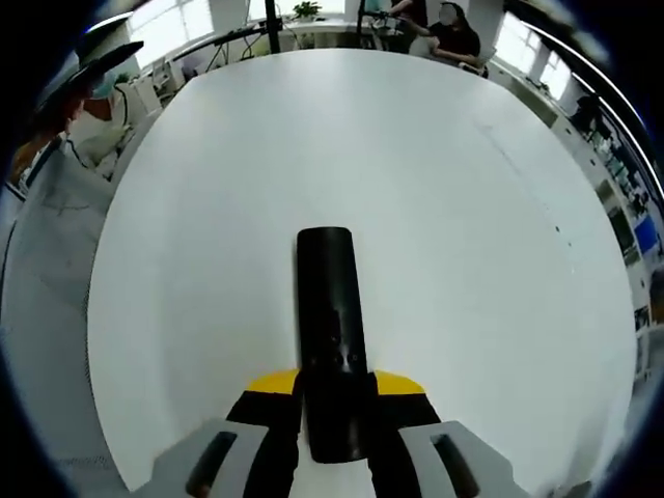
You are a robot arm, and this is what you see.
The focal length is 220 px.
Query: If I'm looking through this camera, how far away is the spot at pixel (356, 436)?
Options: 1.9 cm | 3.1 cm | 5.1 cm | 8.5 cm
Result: 8.5 cm
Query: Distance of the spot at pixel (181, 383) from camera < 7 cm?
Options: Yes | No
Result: No
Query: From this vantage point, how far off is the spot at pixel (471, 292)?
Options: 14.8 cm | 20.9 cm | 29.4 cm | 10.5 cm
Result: 14.8 cm
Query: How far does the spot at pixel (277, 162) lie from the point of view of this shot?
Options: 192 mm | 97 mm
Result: 192 mm
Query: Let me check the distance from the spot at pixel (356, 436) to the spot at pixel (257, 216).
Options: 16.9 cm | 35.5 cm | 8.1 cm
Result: 16.9 cm
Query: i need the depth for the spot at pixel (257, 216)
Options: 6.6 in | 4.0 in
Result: 6.6 in
